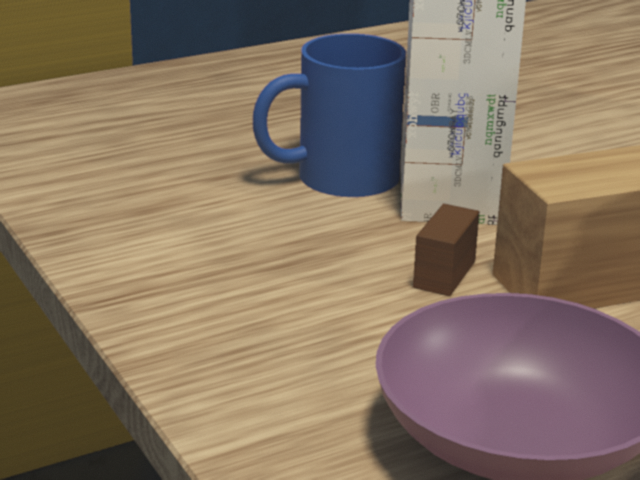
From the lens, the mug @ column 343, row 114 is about 86.7 cm away.
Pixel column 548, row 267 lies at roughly 74.4 cm from the camera.
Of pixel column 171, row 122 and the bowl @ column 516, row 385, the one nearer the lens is the bowl @ column 516, row 385.
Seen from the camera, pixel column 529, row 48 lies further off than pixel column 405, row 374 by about 49.5 cm.
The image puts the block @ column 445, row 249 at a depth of 76.6 cm.
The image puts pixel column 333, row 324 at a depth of 74.9 cm.
